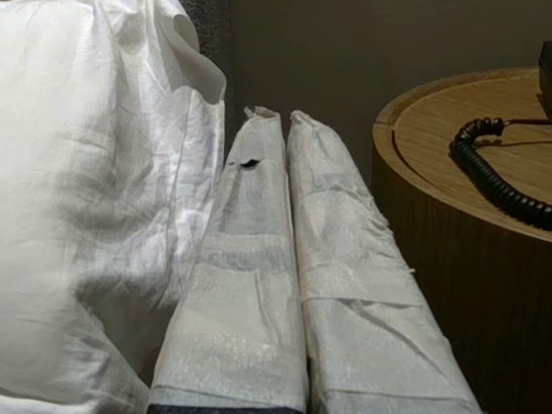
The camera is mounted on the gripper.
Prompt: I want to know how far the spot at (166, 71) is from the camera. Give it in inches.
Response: 20.0

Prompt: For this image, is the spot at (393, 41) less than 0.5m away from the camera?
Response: No.

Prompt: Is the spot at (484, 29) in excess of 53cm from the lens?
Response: Yes.

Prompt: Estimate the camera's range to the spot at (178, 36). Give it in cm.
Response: 49.6

